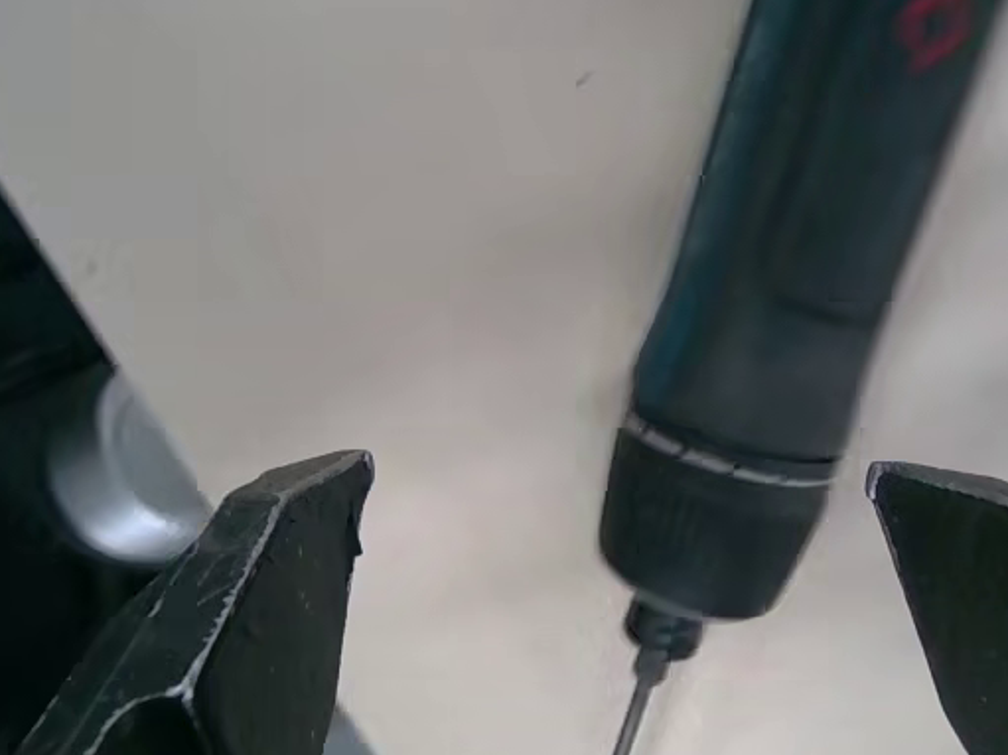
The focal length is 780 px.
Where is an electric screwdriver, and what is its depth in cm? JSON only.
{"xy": [872, 16], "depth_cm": 9.8}
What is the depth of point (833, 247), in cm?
10.7
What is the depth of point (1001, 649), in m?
0.078
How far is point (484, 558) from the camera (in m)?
0.160
